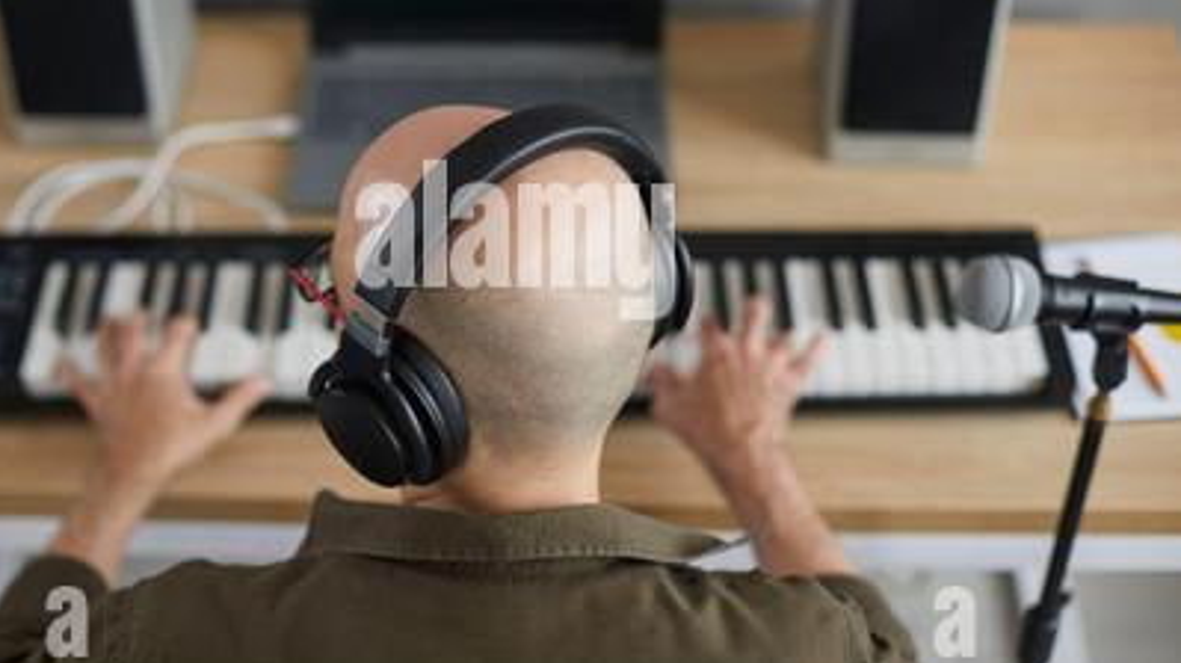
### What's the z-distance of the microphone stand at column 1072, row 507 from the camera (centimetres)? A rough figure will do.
172cm.

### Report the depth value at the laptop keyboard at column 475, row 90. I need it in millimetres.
2152mm.

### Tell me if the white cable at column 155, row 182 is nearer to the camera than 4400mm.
Yes.

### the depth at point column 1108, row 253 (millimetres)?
1997mm.

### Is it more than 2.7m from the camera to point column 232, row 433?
No.

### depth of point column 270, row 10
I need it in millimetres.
2290mm.

